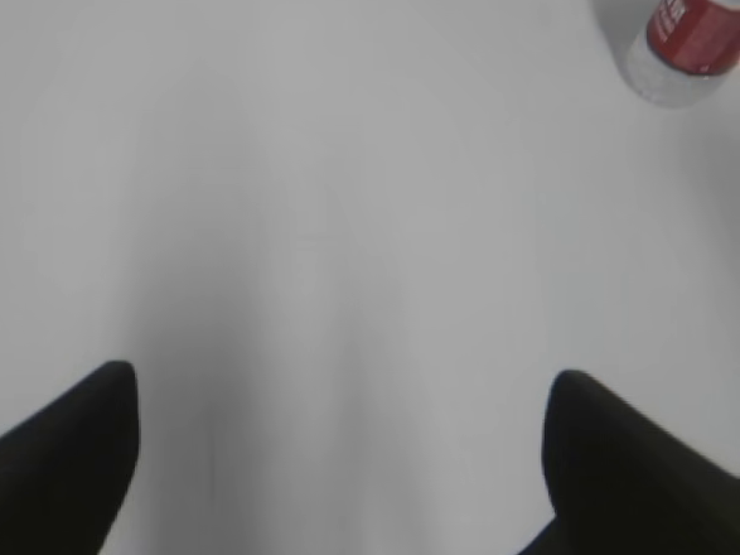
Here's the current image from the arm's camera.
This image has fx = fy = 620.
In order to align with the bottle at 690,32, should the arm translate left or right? right
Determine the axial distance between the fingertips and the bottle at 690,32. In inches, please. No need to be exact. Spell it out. eleven inches
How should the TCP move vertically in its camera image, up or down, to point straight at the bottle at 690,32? up
